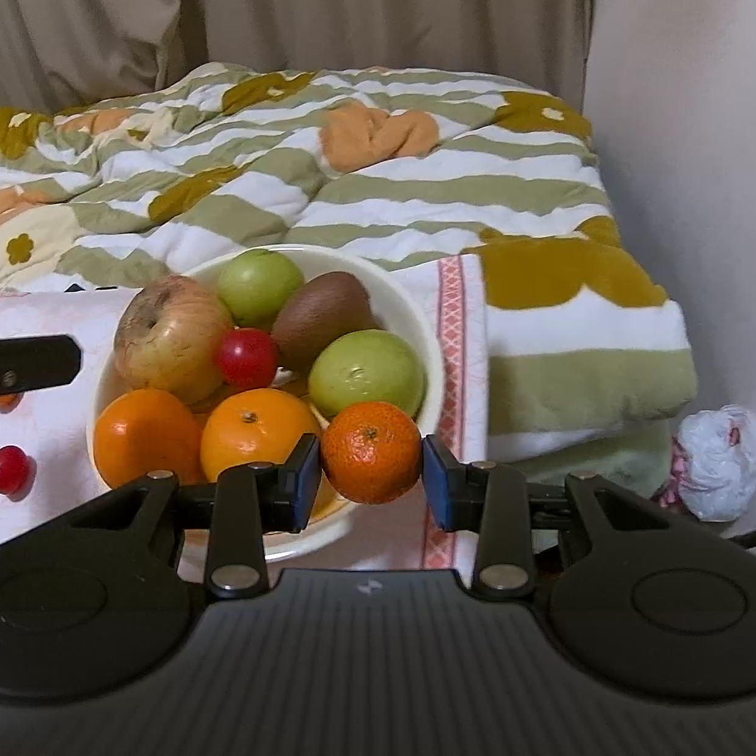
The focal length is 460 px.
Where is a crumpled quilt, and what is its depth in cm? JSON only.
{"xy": [301, 174], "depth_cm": 70.5}
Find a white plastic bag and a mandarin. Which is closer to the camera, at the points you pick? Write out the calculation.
White plastic bag: pixel (720, 462), depth ≈ 44.9 cm
Mandarin: pixel (371, 453), depth ≈ 13.1 cm
Depths: 13.1 < 44.9
Answer: mandarin
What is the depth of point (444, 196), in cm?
67.7
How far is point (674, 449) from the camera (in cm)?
50.5
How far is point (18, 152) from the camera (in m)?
0.83
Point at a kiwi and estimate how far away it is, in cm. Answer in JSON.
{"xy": [325, 318], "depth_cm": 23.6}
